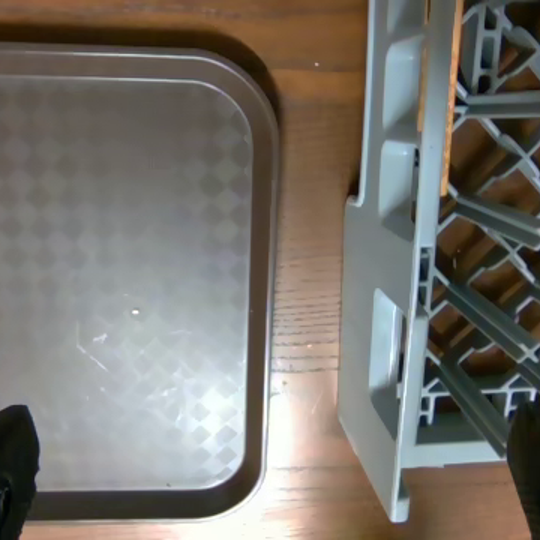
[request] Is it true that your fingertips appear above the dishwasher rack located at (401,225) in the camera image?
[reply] No.
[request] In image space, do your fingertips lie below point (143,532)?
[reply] No.
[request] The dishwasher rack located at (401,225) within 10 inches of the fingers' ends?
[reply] Yes.
